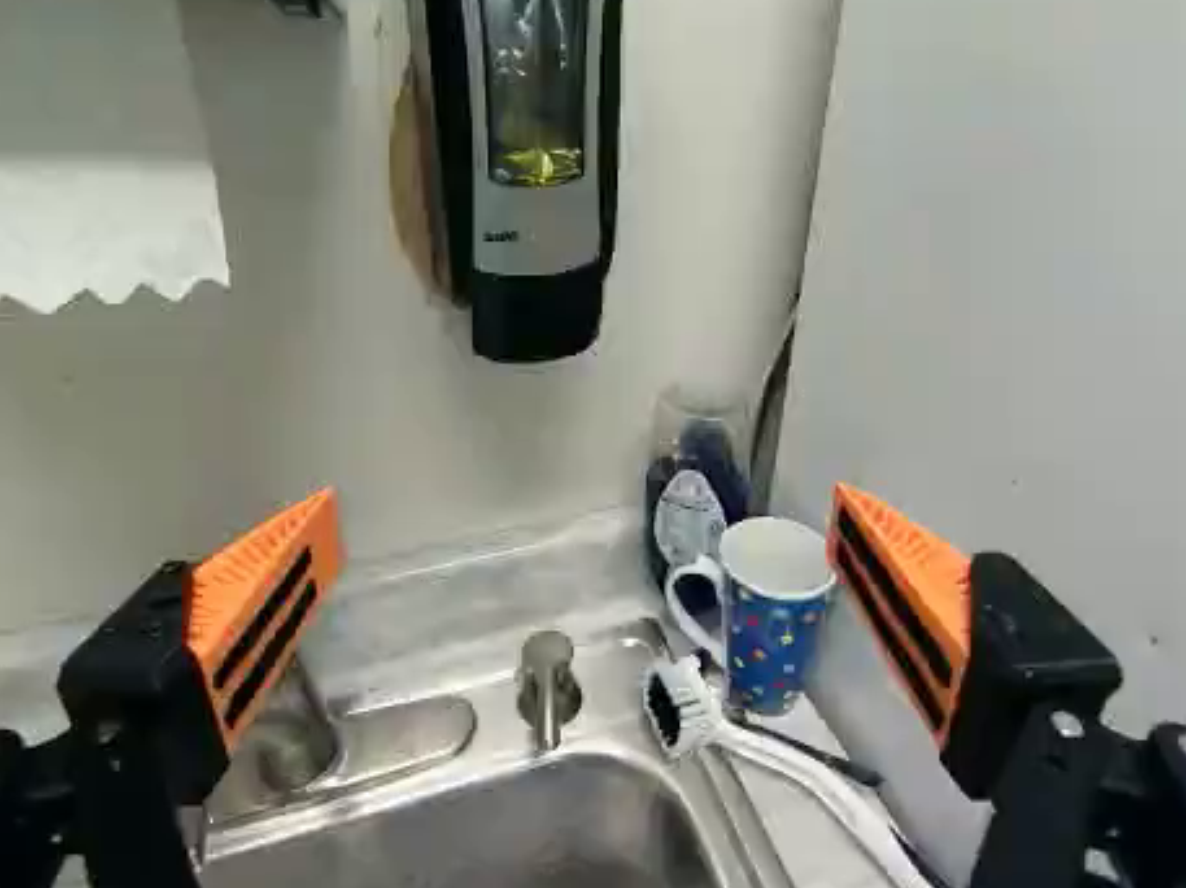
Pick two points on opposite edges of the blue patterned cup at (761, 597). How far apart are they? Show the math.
Physical size ≈ 12.2 cm
Endpoints: (720, 537), (809, 668)
Apparent size = √((809 − 720)² + (668 − 537)²) = 158 px
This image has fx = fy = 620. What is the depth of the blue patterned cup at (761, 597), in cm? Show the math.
Depth = focal length × physical size ÷ apparent size = 620 × 12.2 ÷ 158 = 47.9 cm
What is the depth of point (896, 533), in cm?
14.9
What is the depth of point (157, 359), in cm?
42.7
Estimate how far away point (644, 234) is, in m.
0.494
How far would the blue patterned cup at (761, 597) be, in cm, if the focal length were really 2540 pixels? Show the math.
Depth = focal length × physical size ÷ apparent size = 2540 × 12.2 ÷ 158 = 196.1 cm
